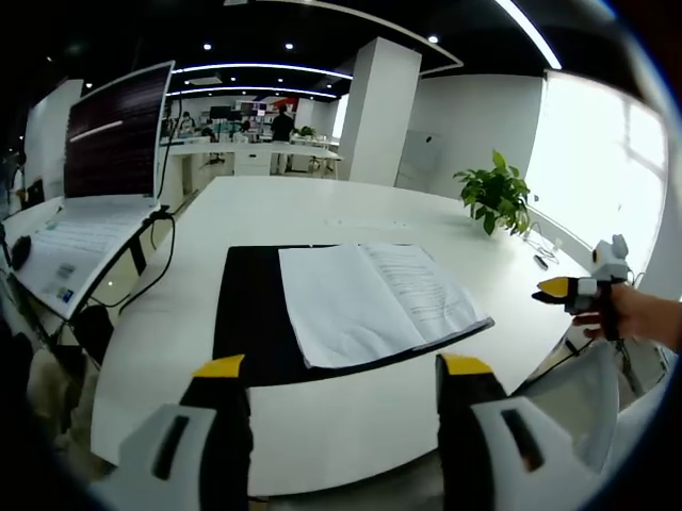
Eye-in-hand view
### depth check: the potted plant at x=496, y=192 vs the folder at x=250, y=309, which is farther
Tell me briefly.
Looks like the potted plant.

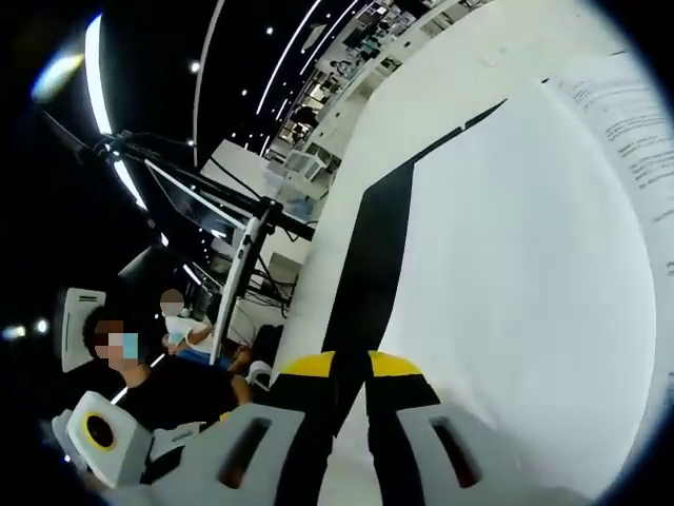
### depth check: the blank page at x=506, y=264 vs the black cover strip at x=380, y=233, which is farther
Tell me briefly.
Looks like the black cover strip.

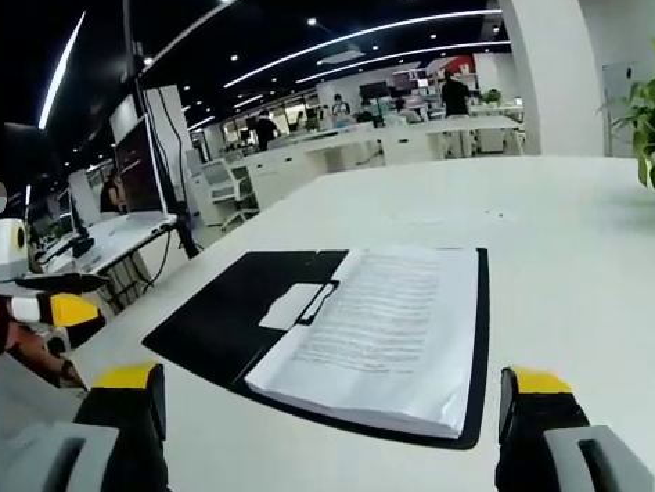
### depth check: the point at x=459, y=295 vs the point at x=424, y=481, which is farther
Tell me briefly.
Looks like the point at x=459, y=295.

